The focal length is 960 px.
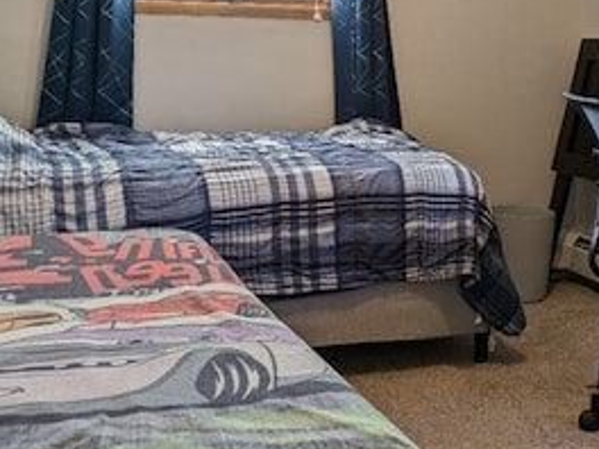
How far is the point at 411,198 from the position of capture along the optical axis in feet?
10.3

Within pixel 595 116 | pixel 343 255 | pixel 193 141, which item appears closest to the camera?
pixel 595 116

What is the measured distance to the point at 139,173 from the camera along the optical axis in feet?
10.2

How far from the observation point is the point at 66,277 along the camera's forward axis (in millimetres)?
2168

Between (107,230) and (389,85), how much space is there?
5.44ft

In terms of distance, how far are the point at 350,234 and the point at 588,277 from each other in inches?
70.4

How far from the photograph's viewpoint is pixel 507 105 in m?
4.51

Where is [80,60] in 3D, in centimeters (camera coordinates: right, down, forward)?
(-87, -67, 389)

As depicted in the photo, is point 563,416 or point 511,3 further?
point 511,3

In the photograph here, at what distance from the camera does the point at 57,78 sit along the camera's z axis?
3.90 m

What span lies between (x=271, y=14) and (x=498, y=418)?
211 cm

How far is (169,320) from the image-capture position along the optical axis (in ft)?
6.00

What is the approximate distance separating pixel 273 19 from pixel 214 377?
2891 millimetres

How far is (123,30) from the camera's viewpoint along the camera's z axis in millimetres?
3926

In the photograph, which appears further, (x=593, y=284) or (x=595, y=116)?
(x=593, y=284)

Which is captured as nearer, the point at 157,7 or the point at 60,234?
the point at 60,234

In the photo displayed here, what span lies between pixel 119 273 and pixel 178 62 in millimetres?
2081

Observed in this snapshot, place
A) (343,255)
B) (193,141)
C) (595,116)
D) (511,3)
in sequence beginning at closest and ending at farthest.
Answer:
(595,116) → (343,255) → (193,141) → (511,3)

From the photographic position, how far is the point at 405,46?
434 centimetres

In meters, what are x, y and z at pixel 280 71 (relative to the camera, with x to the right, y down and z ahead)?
(-0.08, -0.68, 4.22)

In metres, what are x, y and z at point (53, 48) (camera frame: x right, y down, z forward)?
(-0.98, -0.71, 3.90)

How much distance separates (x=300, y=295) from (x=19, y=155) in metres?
1.02

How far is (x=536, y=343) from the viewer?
11.7 feet
